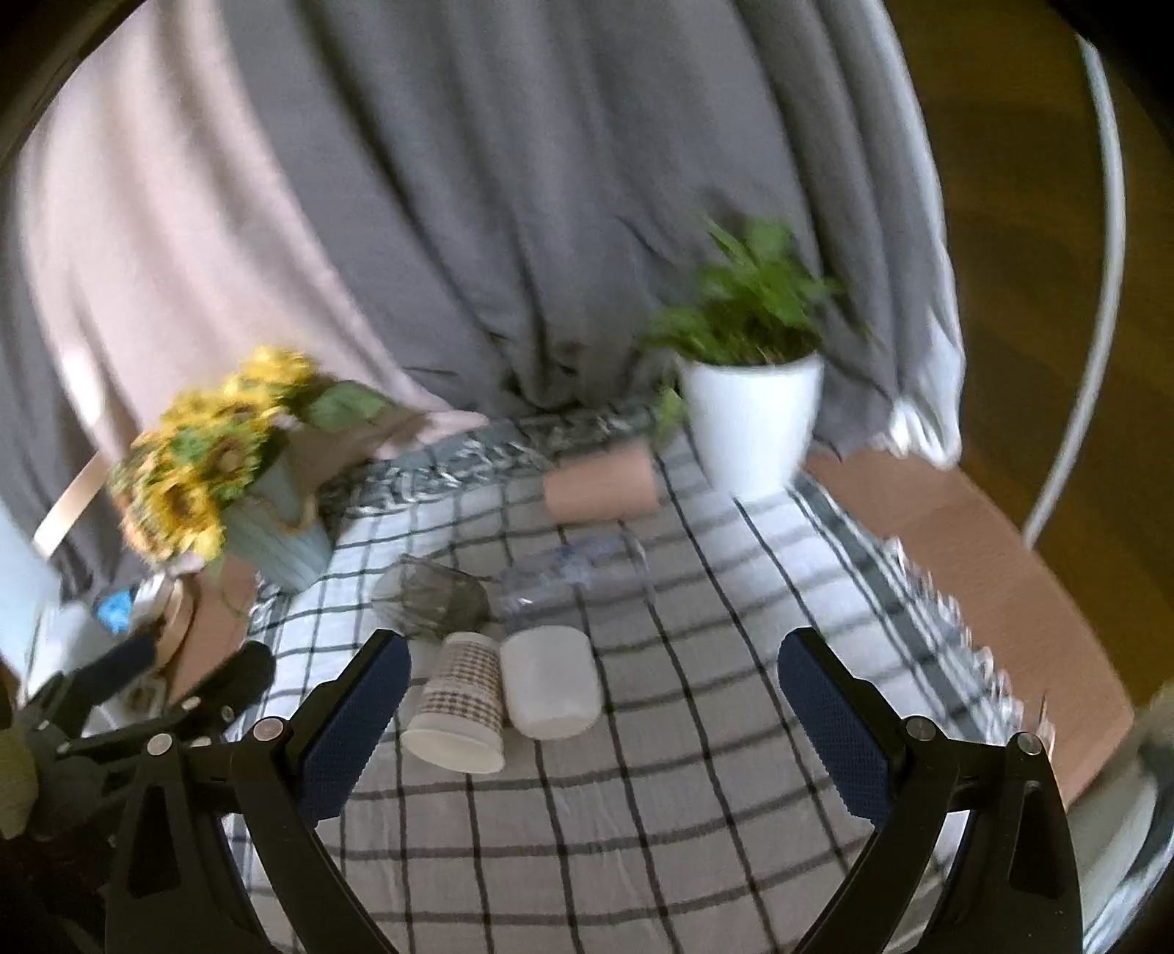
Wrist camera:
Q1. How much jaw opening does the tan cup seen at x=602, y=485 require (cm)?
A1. 6.6 cm or so.

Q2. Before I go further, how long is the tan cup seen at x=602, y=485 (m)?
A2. It's 0.111 m long.

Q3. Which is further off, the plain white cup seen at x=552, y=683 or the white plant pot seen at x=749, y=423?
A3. The white plant pot is further.

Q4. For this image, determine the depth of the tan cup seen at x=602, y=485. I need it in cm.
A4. Around 42.7 cm.

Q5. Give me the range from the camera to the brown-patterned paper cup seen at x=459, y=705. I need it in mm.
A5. Estimated at 266 mm.

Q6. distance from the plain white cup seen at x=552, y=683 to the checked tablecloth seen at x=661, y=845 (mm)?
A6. I get 133 mm.

